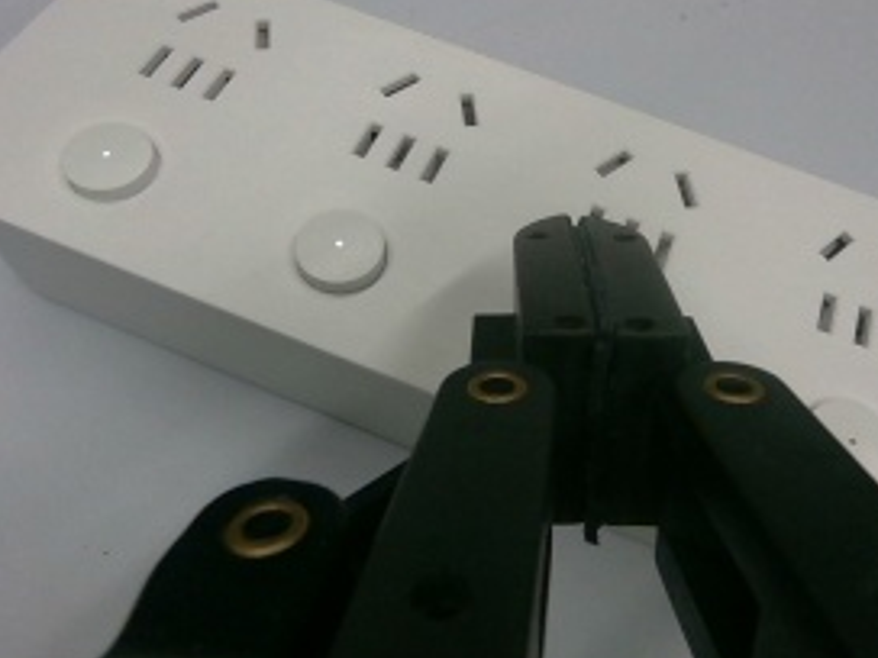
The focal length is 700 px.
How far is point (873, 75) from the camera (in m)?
0.189
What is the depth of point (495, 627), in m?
0.051
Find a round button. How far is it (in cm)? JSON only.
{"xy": [111, 159], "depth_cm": 11.5}
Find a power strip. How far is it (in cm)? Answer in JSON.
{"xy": [246, 169], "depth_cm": 11.9}
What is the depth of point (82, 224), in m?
0.111
